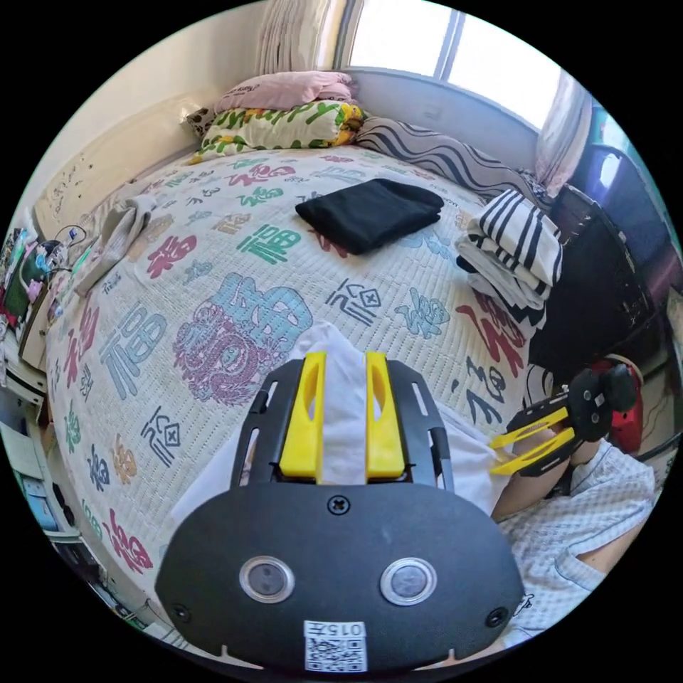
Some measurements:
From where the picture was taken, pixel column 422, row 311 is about 11 inches away.
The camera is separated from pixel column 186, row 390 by 8 inches.
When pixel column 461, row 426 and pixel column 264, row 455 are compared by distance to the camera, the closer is pixel column 264, row 455.
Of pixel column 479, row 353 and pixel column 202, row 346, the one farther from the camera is pixel column 479, row 353.
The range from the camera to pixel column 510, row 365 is 11 inches.
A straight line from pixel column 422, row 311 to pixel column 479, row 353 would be 5 inches long.
